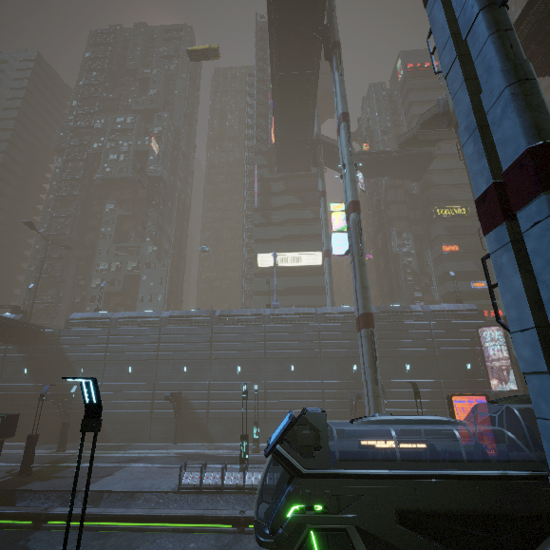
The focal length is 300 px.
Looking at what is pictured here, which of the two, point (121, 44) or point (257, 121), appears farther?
point (121, 44)

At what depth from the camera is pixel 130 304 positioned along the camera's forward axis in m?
54.4

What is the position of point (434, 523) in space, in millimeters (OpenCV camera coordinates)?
(4084, 6392, 7707)

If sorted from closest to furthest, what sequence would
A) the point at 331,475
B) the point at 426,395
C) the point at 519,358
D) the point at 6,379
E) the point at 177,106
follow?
the point at 519,358 → the point at 331,475 → the point at 426,395 → the point at 6,379 → the point at 177,106

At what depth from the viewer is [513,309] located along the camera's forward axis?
281 inches

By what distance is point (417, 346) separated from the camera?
107 ft

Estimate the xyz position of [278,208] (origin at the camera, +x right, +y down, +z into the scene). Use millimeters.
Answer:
(585, -11484, 53223)

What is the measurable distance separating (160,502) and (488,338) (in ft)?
111

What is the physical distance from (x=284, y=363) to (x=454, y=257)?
31.7 m

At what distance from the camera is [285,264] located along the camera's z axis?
1913 inches

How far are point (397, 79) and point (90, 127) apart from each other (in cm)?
6219

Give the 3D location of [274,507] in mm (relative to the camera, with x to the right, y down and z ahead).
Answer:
(-35, 6431, 8198)

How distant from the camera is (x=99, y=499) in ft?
52.9

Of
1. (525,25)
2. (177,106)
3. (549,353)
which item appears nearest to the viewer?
(549,353)

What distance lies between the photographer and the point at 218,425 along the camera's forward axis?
30730 mm

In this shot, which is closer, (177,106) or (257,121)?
(257,121)

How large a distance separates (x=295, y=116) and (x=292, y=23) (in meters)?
11.6

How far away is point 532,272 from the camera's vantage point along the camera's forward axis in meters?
6.95

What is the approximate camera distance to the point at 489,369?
3161cm

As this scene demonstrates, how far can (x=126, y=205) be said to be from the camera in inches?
2258

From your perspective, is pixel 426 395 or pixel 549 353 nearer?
pixel 549 353

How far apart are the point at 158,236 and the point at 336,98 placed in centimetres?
3807

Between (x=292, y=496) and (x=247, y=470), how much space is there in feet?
40.1
